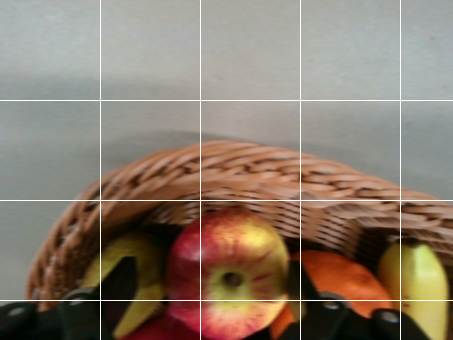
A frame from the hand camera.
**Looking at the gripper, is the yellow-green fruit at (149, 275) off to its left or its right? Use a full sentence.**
Horizontally, the yellow-green fruit at (149, 275) is offset from the gripper to the left.

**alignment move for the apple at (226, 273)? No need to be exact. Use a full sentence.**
For a straight-on approach to the apple at (226, 273), shift the end effector 0.01 meters right and 0.01 meters up.

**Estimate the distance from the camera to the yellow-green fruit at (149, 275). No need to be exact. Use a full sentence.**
In this image, the depth of the yellow-green fruit at (149, 275) is roughly 0.16 meters.

